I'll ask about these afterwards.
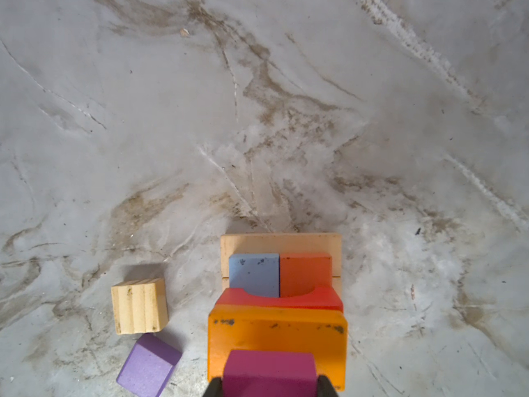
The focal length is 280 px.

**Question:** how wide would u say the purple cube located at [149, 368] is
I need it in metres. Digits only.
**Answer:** 0.029

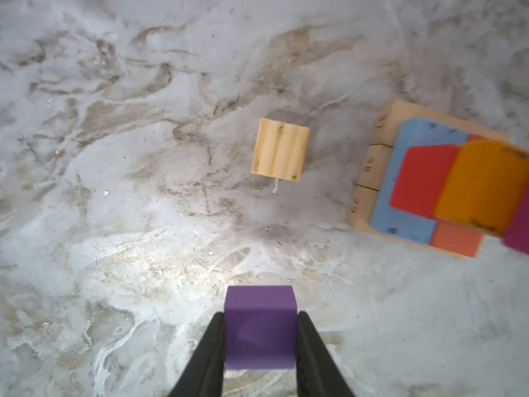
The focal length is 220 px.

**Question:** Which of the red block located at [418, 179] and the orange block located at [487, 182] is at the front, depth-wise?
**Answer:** orange block

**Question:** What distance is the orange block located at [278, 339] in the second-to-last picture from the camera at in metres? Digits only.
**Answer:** 0.113

